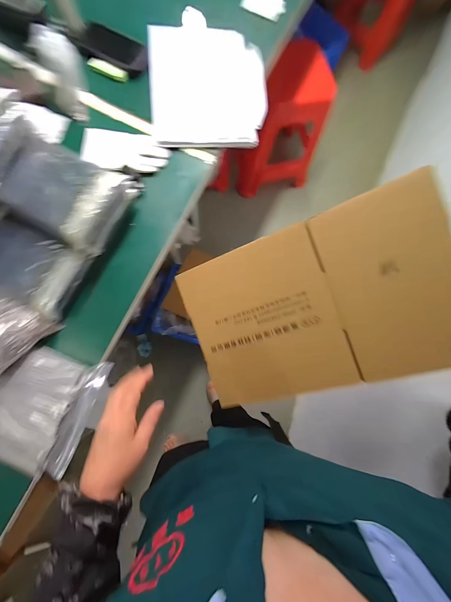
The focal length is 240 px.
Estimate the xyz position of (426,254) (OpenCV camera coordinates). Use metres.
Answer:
(0.259, -0.060, 0.312)

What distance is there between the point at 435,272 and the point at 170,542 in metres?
0.404

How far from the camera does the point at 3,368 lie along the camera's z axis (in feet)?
1.338

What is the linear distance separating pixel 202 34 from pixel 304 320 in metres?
0.741

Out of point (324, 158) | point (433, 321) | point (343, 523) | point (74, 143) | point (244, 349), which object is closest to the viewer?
point (343, 523)

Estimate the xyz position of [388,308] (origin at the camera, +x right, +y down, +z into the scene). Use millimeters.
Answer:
(263, 12, 390)

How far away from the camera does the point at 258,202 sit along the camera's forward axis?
1.350m

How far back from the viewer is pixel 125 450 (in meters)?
0.274

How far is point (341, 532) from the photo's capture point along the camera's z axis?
0.169 m

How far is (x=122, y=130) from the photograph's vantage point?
21.72 inches

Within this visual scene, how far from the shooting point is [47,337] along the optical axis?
46.9cm

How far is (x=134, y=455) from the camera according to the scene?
0.278 m

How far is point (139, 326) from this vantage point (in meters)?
1.180

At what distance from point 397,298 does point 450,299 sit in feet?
0.250

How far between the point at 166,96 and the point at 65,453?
2.463 feet

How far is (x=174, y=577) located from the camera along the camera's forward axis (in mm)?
183

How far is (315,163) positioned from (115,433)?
184.7 cm

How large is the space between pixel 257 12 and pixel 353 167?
3.374 feet

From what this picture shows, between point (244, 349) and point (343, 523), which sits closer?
point (343, 523)

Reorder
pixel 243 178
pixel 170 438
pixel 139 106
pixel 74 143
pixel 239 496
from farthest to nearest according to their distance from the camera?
pixel 243 178
pixel 170 438
pixel 139 106
pixel 74 143
pixel 239 496

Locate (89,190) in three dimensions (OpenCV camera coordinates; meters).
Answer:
(-0.232, -0.187, 0.411)

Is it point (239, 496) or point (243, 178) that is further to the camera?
point (243, 178)

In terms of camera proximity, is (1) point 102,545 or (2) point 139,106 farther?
(2) point 139,106
